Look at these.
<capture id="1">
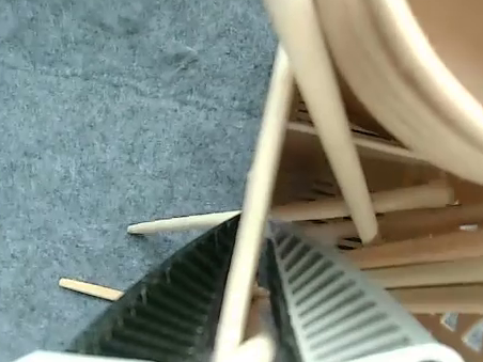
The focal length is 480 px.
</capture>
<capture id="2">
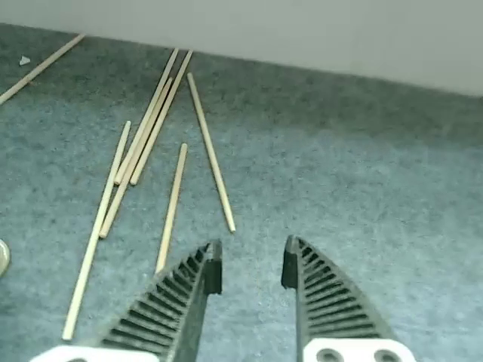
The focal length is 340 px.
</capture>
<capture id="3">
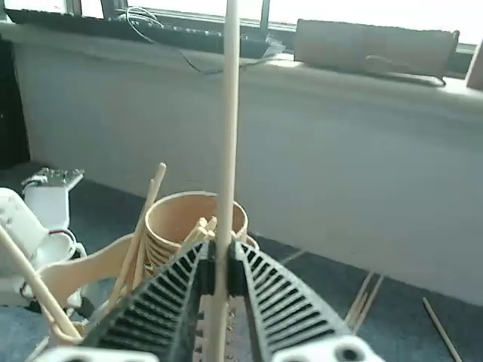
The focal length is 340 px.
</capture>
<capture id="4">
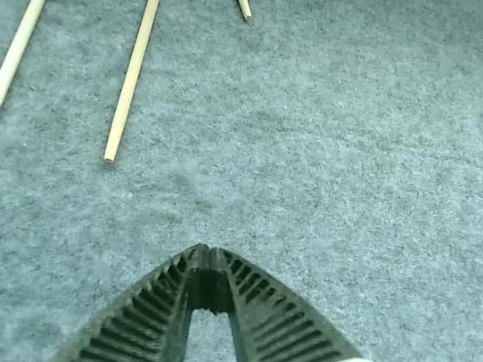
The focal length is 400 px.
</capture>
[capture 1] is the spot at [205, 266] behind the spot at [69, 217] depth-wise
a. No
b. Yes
a
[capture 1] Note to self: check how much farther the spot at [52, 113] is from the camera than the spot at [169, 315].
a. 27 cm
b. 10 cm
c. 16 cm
c
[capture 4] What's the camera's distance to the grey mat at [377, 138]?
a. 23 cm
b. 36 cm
a
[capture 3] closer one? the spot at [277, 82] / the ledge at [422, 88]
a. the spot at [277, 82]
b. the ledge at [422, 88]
b
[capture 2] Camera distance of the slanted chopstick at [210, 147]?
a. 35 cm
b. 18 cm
a
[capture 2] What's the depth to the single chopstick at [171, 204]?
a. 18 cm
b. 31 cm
b
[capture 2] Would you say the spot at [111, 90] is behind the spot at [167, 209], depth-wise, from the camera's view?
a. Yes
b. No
a
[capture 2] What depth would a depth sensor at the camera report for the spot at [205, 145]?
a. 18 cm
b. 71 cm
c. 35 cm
c
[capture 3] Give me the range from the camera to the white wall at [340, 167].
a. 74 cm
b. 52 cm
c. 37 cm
b
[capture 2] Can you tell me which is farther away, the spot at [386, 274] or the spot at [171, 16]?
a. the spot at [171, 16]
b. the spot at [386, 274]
a
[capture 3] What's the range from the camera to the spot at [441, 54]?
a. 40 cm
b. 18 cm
a
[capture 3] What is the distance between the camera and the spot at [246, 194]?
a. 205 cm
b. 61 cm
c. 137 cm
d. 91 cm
b
